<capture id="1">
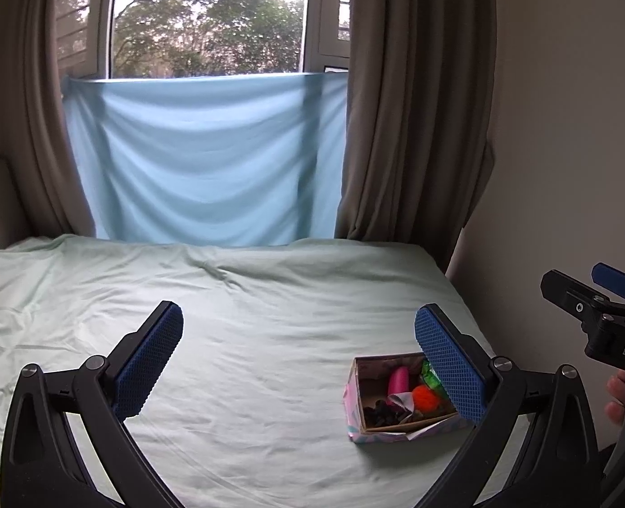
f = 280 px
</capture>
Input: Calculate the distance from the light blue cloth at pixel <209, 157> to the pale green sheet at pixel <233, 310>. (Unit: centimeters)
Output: About 63.3 cm apart.
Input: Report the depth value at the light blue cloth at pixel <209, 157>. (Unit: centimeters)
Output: Roughly 101.7 cm from the viewpoint.
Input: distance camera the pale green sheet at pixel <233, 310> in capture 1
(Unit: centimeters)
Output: I'd say 76.5 cm.
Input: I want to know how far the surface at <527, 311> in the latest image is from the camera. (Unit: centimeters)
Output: 69.6 cm or so.
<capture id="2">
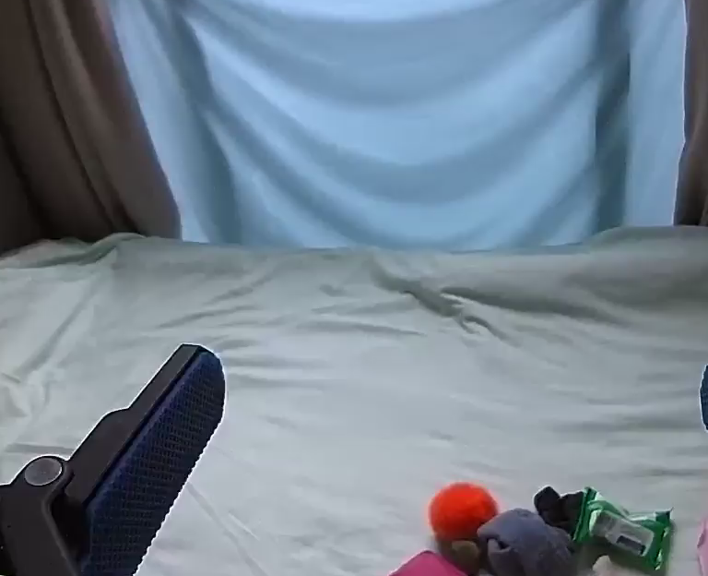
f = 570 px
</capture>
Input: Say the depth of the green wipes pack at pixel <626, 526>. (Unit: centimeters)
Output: Around 50.9 cm.
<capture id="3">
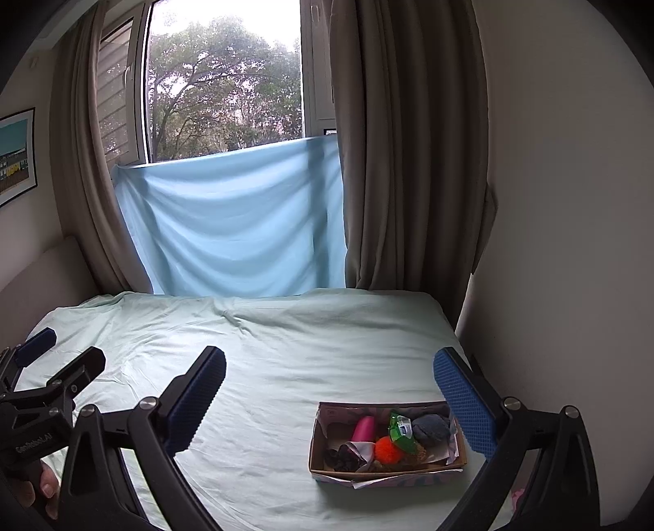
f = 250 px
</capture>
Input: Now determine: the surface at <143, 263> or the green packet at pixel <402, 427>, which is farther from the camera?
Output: It's the surface at <143, 263>.
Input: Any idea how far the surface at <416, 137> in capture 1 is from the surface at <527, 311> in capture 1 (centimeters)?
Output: About 72.8 cm apart.
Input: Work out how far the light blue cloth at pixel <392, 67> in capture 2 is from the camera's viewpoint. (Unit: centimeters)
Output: 108.9 cm or so.
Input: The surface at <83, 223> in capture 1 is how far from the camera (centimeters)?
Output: About 96.2 cm.
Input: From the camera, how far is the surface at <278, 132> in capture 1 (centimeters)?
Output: I'd say 99.8 cm.
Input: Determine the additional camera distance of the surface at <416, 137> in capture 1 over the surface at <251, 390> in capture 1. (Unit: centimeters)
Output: by 31.5 cm
